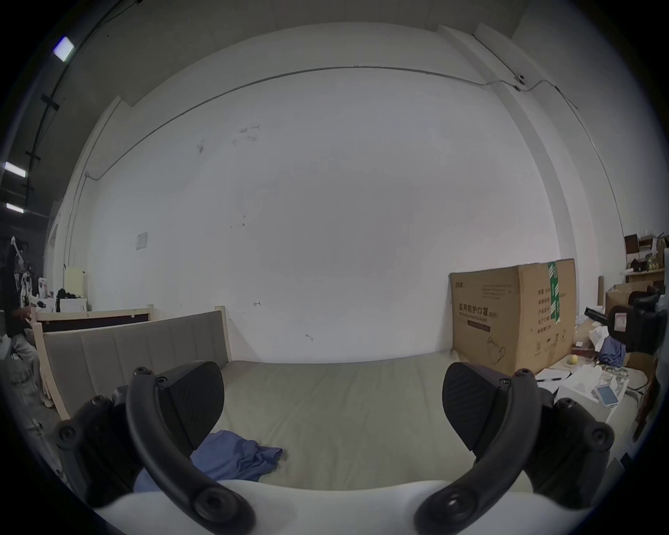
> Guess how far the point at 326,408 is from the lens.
Roughly 0.636 metres.
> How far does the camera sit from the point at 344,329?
Roughly 1.163 metres.
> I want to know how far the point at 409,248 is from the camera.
Roughly 1.178 metres.
